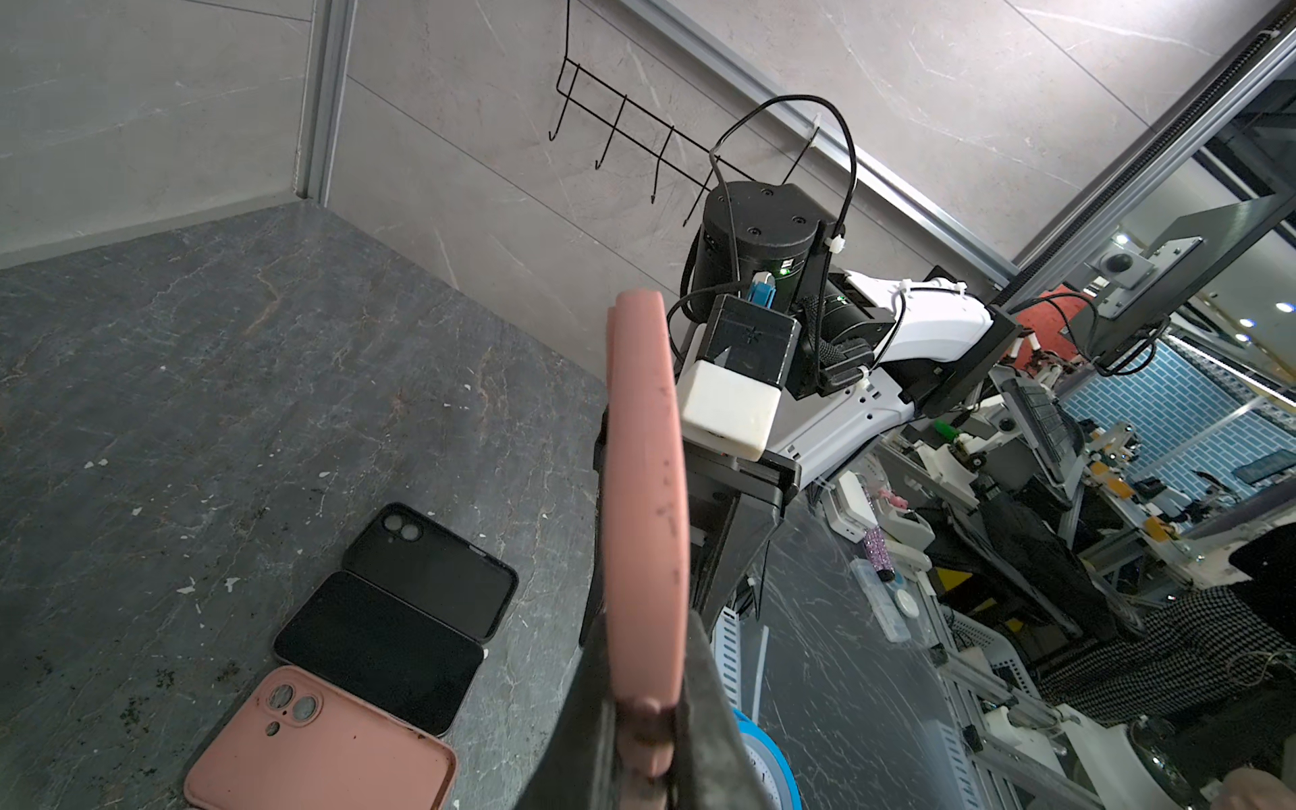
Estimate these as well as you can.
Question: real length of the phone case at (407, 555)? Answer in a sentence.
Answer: It's 14.9 cm long.

